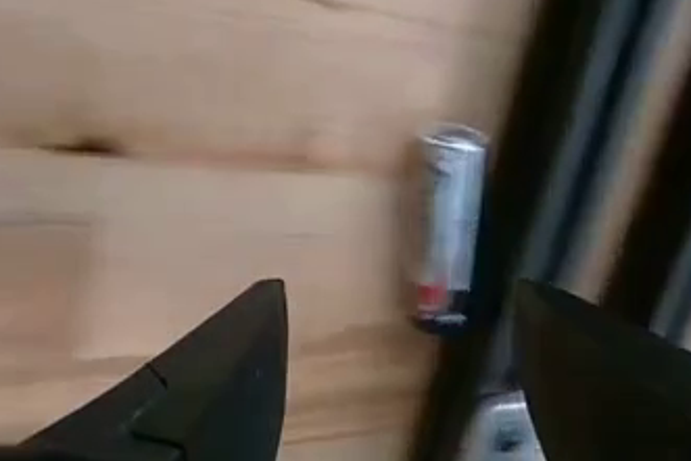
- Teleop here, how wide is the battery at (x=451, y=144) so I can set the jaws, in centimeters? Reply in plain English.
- The true width of the battery at (x=451, y=144) is 1.6 centimeters.
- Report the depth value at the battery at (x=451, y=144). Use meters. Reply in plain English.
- Looking through the camera, the battery at (x=451, y=144) is about 0.163 meters away.
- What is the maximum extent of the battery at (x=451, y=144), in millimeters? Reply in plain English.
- The object referred to as the battery at (x=451, y=144) is roughly 55 millimeters long.
